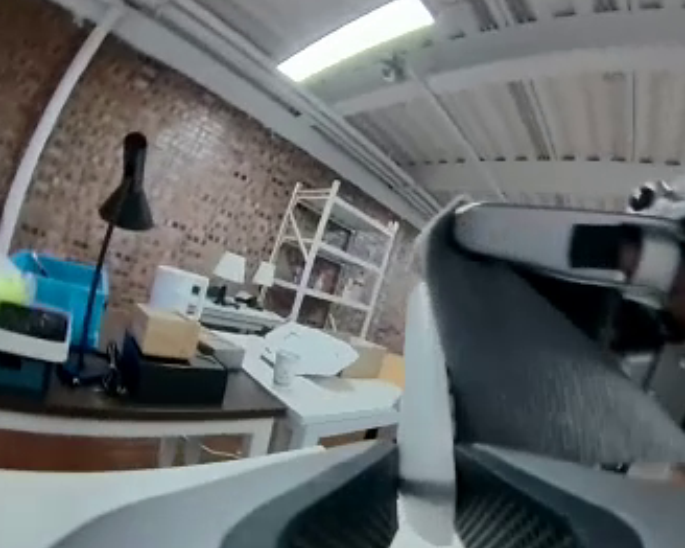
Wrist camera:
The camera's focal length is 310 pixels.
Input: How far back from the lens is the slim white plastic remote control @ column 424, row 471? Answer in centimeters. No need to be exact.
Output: Maybe 9 cm.
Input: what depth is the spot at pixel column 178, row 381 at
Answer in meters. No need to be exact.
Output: About 0.62 m from the camera.
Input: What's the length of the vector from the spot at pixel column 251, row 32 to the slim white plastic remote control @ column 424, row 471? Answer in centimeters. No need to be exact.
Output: Just about 315 cm.
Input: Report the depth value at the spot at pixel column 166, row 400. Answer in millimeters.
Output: Looks like 603 mm.
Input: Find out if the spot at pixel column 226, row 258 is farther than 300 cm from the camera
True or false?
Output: False
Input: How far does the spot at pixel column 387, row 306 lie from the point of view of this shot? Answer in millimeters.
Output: I'd say 4085 mm.
